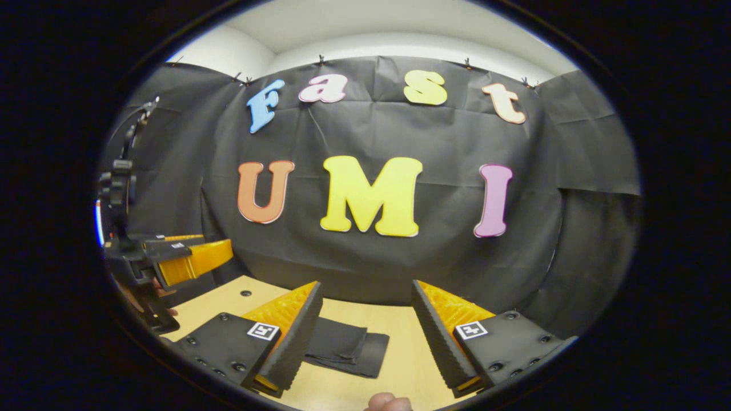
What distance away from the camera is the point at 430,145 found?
60.7 centimetres

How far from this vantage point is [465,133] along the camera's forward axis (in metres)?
0.593

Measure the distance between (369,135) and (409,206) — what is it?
1.085 feet

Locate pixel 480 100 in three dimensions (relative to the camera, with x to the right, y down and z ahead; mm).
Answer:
(540, -594, 580)

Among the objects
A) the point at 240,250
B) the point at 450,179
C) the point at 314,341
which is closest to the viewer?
the point at 314,341

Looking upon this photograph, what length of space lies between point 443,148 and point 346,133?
0.371 m

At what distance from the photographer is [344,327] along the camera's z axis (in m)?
0.494

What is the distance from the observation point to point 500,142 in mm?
562

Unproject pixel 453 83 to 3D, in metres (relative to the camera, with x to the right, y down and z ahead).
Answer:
(0.422, -0.703, 0.595)

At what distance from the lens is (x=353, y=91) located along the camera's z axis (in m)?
0.629

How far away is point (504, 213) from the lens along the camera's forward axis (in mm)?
572

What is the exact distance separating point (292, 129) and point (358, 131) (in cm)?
28.5

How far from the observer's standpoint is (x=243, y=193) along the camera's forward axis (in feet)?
2.184

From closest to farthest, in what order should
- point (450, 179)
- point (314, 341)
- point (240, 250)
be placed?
1. point (314, 341)
2. point (450, 179)
3. point (240, 250)

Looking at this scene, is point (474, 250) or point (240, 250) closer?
point (474, 250)

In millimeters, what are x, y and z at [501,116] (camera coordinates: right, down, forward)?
(627, -498, 556)

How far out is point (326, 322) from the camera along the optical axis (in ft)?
1.690

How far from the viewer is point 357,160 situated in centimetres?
63.1

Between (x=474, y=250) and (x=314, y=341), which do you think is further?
(x=474, y=250)

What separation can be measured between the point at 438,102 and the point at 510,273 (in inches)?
36.19

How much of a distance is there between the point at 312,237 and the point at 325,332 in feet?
1.307

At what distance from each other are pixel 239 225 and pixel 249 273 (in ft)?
0.930
